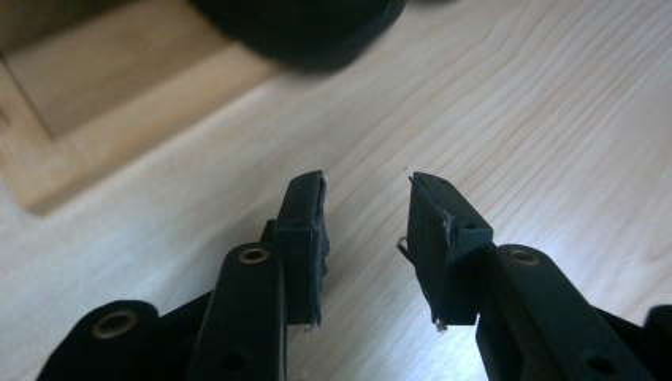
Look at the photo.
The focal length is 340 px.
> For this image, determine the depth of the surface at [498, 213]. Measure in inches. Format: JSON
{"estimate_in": 6.0}
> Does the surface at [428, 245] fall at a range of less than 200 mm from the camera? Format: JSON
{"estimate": true}
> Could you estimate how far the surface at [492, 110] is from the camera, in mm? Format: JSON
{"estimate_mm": 172}
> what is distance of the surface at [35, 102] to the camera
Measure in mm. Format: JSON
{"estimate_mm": 145}
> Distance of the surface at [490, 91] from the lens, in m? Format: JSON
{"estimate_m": 0.177}
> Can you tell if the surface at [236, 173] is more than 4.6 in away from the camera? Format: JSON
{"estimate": true}
